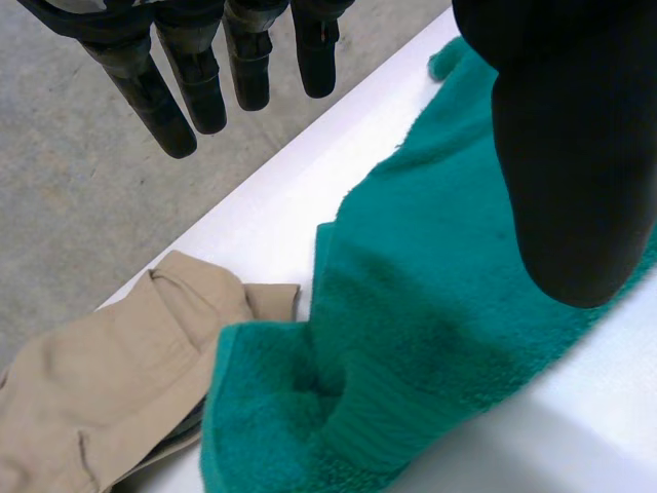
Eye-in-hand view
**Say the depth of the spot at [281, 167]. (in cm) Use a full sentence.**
From where the picture was taken, the spot at [281, 167] is about 61.8 centimetres away.

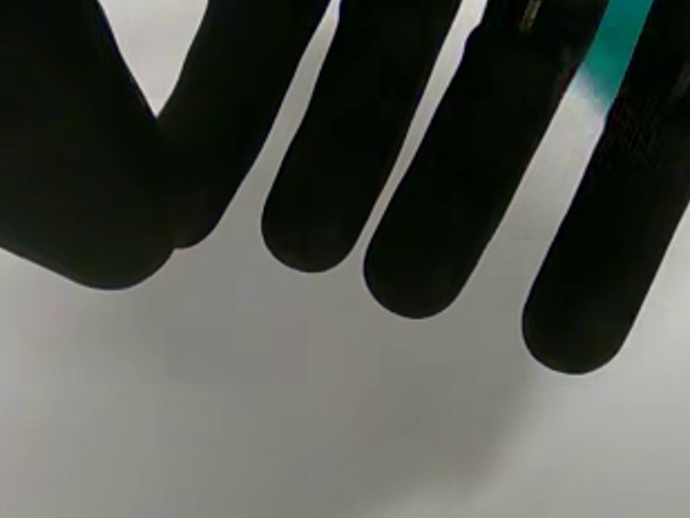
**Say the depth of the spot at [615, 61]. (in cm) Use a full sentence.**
From where the picture was taken, the spot at [615, 61] is about 23.1 centimetres away.

